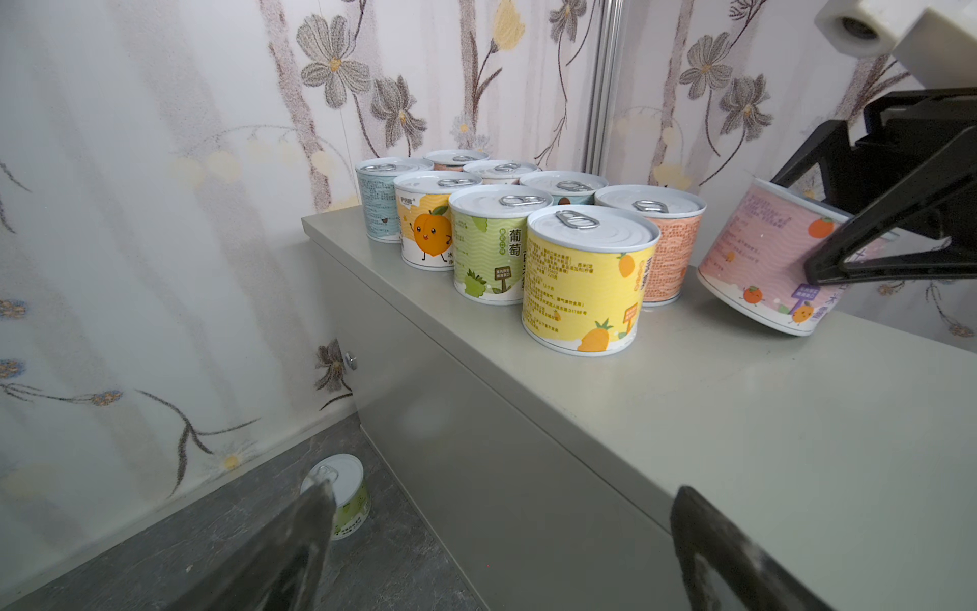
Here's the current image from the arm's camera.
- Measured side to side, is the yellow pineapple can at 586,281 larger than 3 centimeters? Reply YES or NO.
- YES
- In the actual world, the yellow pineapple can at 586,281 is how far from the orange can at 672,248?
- 8.7 centimeters
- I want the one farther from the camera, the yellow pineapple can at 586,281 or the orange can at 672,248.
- the orange can
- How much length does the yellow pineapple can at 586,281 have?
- 9.4 centimeters
